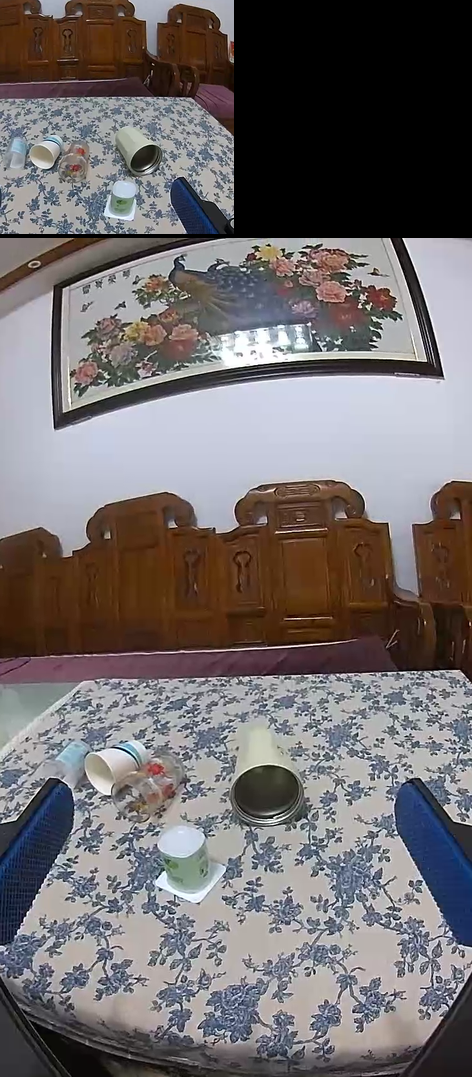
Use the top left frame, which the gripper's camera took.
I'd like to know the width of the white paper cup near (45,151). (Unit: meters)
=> approximately 0.064 meters
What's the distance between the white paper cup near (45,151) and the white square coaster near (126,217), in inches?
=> approximately 9.8 inches
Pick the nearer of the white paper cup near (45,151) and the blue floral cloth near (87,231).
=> the blue floral cloth
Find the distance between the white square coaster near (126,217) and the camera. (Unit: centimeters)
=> approximately 40.0 centimeters
